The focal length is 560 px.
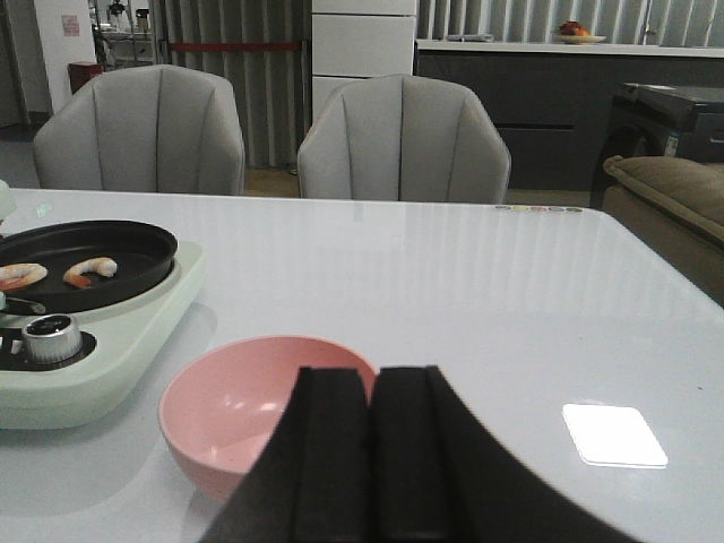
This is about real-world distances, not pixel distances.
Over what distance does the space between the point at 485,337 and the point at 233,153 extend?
0.881m

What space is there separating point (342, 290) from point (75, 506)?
32.9 centimetres

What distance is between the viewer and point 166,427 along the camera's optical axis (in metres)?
0.307

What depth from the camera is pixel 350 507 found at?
0.073 meters

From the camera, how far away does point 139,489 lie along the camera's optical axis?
0.347m

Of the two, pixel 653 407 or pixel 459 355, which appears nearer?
pixel 653 407

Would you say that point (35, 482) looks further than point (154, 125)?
No

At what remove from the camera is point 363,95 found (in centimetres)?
129.0

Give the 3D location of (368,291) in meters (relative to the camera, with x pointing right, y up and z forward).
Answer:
(0.010, -0.036, 0.603)

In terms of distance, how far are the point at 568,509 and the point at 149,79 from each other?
143.8cm

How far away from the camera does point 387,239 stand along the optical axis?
75.0 centimetres

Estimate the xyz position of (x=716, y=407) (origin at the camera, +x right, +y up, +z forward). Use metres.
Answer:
(0.277, -0.116, 0.435)

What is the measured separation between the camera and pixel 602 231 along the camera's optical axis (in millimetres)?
806

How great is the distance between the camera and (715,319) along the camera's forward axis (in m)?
0.568

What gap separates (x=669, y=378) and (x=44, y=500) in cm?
47.0

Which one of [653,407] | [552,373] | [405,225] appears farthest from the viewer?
[405,225]

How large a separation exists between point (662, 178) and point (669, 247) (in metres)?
0.218

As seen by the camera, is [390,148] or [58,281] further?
[390,148]

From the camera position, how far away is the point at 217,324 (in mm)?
531

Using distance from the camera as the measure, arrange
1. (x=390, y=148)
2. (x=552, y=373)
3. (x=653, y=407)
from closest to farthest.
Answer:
1. (x=653, y=407)
2. (x=552, y=373)
3. (x=390, y=148)

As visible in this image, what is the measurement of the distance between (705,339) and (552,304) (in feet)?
0.454

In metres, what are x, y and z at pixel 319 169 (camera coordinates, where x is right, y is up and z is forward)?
(-0.088, 0.201, 1.249)

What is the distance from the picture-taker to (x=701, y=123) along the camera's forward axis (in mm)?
1678
